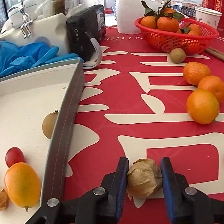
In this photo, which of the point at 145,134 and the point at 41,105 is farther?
the point at 41,105

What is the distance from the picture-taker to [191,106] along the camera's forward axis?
13.3 centimetres

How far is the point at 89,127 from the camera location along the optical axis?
16.4 centimetres

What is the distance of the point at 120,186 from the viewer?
0.082 metres

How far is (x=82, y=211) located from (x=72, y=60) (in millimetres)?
180

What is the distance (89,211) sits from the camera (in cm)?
6.1

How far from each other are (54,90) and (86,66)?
72 millimetres

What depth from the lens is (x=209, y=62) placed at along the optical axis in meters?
0.233

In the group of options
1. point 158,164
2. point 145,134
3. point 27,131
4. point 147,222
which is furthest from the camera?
point 27,131

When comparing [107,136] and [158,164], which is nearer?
[158,164]

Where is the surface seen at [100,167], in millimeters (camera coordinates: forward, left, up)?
(130, 11, -49)

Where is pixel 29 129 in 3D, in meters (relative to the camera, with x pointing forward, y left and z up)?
(0.171, 0.104, -0.019)

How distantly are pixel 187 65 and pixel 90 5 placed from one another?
177.1 centimetres

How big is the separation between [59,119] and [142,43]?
0.261 m

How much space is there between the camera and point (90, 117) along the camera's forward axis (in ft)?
0.570

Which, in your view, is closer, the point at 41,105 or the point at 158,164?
the point at 158,164

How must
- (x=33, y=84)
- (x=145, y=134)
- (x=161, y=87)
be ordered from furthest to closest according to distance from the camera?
(x=33, y=84)
(x=161, y=87)
(x=145, y=134)

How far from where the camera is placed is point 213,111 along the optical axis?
124 mm

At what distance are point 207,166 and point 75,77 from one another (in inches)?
6.54

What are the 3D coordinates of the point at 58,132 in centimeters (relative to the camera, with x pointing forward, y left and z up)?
(12.6, 4.6, -1.7)

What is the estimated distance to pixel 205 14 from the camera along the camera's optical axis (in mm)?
264

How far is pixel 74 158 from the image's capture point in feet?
0.462

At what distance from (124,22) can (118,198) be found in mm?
386
